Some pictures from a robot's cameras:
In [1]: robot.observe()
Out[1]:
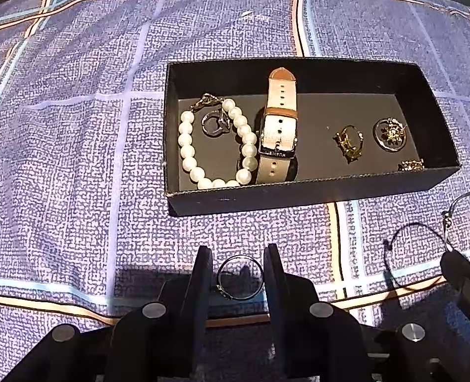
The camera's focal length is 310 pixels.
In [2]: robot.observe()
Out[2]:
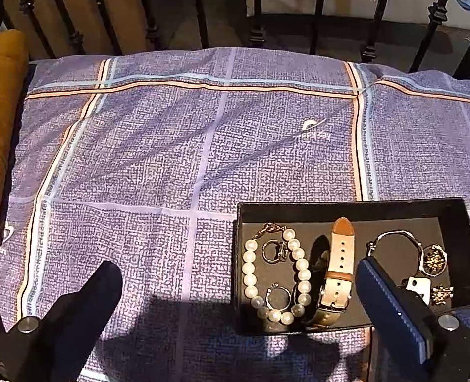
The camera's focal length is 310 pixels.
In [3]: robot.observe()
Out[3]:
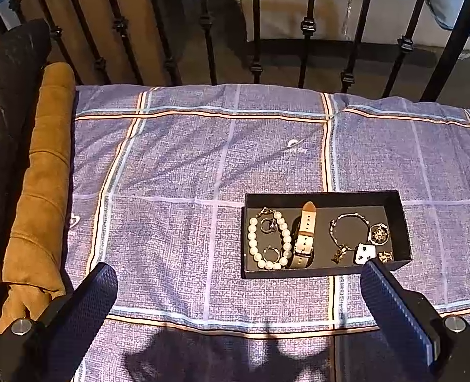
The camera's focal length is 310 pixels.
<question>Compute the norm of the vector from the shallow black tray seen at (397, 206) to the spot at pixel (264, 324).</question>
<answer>about 8.7 inches</answer>
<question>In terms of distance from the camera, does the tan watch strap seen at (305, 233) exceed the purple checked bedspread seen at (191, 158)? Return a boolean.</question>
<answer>false</answer>
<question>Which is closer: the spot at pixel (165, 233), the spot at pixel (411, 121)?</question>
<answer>the spot at pixel (165, 233)</answer>
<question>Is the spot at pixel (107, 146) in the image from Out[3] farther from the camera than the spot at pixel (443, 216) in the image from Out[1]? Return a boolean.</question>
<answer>true</answer>
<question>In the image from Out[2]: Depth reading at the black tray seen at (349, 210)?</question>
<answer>about 8.9 inches</answer>
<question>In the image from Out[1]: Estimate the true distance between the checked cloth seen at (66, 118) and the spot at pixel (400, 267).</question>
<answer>about 10.9 inches</answer>
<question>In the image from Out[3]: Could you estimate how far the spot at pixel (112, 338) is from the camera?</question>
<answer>about 12.2 inches</answer>
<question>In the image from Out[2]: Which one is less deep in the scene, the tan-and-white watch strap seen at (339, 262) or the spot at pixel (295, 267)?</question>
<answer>the tan-and-white watch strap seen at (339, 262)</answer>
